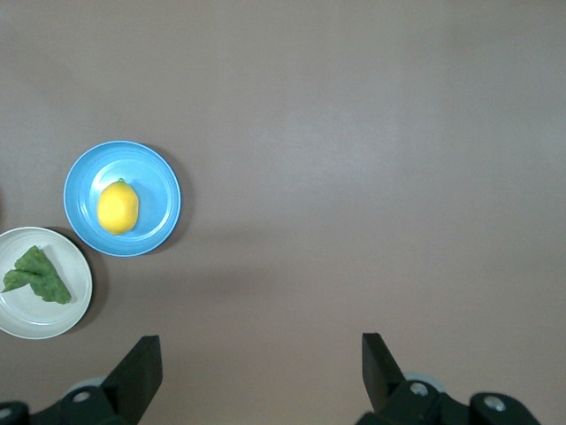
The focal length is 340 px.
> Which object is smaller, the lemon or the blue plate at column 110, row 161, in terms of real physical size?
The lemon.
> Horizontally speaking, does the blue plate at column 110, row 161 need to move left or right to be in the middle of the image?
Right.
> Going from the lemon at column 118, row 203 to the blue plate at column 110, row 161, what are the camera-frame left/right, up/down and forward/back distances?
0.037 metres left; 0.074 metres up; 0.046 metres forward.
